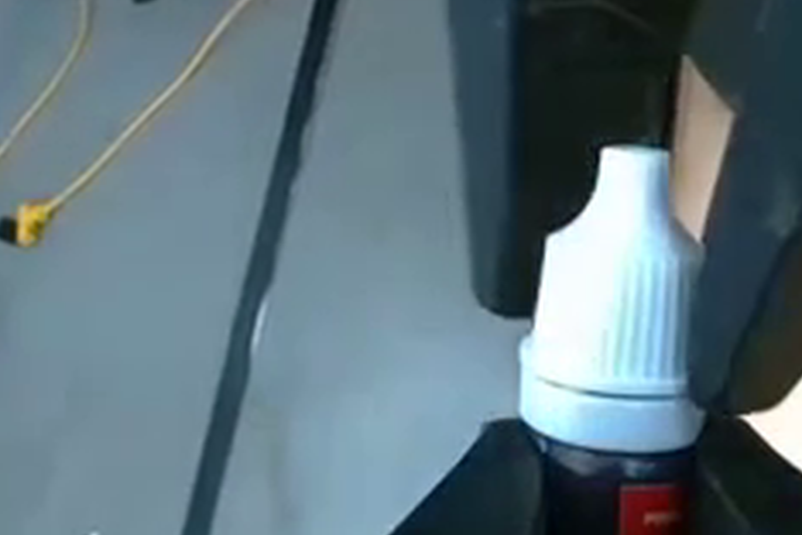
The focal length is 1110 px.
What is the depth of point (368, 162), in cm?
201.3
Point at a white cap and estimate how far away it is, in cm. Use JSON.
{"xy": [608, 402], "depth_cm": 10.2}
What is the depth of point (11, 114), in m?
2.88
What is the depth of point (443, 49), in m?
2.02
